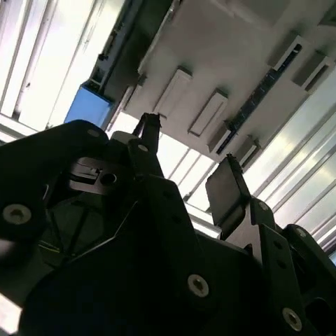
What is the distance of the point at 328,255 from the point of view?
16.85 inches

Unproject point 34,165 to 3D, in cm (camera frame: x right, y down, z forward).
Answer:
(-3.7, -0.1, 7.8)

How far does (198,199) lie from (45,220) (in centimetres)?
33.3

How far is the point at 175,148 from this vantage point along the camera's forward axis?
349mm

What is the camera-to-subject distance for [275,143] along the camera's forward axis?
34.2 centimetres

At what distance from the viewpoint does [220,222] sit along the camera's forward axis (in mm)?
128

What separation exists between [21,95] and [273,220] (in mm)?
315

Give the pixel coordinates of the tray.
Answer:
(227,63)

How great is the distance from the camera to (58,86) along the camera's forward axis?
12.33 inches

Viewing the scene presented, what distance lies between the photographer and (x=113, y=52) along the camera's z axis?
0.148m

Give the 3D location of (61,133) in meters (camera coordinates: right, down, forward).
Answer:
(-0.037, -0.012, 0.096)

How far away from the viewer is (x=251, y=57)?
28.4 centimetres

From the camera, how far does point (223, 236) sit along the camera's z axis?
0.123 meters

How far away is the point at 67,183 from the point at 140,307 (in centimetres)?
5.1

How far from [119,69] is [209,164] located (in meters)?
0.230

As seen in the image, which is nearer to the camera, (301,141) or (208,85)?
(208,85)

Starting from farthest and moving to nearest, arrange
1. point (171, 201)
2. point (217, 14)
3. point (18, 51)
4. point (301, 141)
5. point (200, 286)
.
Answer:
1. point (301, 141)
2. point (18, 51)
3. point (217, 14)
4. point (171, 201)
5. point (200, 286)

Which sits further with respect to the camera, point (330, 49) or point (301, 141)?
point (301, 141)
